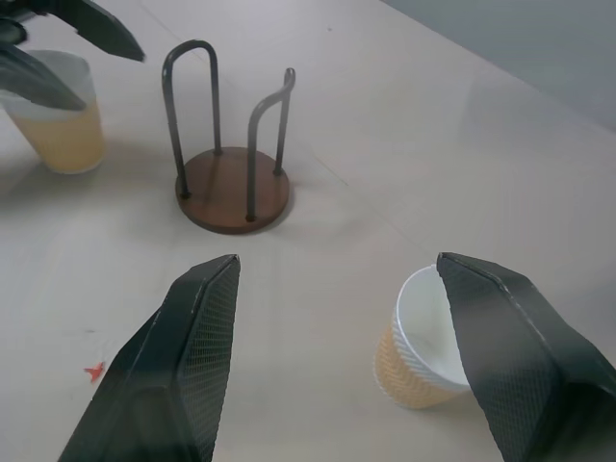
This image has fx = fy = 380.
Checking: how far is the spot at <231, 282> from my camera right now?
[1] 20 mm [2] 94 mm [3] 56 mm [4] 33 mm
[2]
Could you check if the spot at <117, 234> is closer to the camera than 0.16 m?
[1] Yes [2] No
[2]
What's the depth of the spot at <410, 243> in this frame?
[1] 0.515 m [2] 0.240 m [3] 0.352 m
[3]
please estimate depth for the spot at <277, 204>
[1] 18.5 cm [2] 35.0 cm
[2]
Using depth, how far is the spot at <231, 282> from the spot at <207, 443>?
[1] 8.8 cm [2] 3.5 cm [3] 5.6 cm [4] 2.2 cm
[2]
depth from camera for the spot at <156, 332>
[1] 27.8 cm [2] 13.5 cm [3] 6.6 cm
[3]
